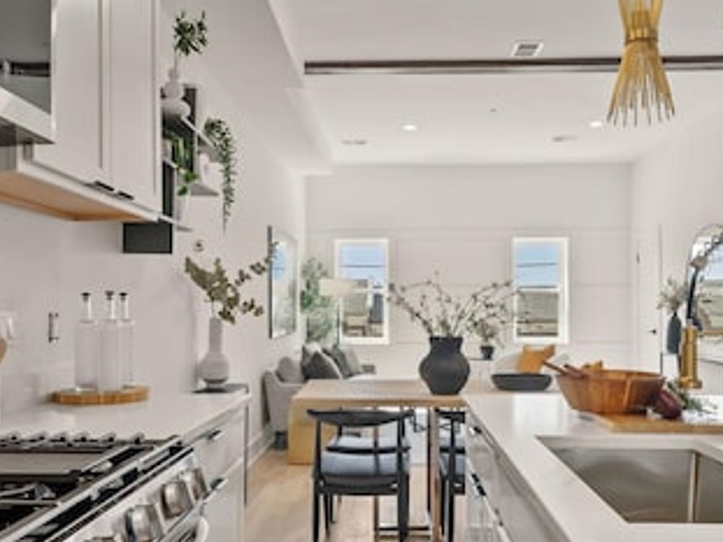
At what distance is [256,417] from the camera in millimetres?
6152

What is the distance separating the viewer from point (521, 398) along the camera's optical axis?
271 cm

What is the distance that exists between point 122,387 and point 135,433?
0.72 metres

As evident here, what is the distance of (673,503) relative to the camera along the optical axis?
5.60 ft

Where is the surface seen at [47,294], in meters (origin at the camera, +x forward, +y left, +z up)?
(2.48, 0.99, -0.08)

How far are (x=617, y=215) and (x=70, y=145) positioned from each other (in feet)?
25.9

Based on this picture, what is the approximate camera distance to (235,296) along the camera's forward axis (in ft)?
13.9

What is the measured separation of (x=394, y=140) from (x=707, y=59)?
10.3 feet

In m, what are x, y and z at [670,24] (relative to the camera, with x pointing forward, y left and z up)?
(4.59, -1.80, 1.43)

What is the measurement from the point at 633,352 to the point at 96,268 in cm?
719

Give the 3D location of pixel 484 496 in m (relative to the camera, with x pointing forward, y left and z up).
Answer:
(2.12, -0.34, -0.62)

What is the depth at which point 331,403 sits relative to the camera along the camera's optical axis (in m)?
3.39

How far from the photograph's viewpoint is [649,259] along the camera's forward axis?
324 inches

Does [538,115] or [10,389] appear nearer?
[10,389]

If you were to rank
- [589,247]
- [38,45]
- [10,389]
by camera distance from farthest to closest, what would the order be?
[589,247]
[10,389]
[38,45]

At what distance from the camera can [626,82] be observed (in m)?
2.13

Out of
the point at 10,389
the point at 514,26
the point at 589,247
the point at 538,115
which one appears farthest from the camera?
the point at 589,247

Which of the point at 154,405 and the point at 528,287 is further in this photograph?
the point at 528,287

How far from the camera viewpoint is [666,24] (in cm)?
459

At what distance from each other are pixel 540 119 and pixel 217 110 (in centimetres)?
308

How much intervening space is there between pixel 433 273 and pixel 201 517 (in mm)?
7412

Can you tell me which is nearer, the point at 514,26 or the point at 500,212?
the point at 514,26

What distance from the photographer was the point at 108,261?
3040mm
